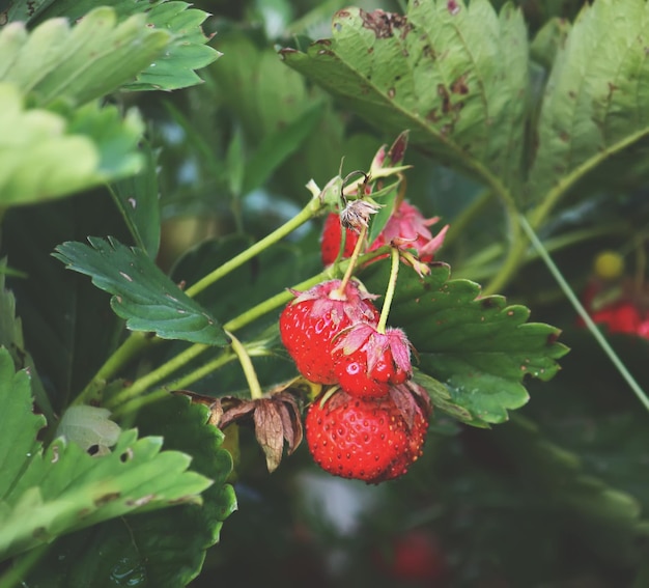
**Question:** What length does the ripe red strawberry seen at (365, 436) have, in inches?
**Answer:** 1.0 inches

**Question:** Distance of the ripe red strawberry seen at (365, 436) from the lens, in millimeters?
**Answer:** 287 millimeters

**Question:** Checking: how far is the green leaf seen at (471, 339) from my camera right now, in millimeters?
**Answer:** 300 millimeters

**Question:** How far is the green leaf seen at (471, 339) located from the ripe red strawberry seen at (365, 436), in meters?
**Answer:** 0.034 meters

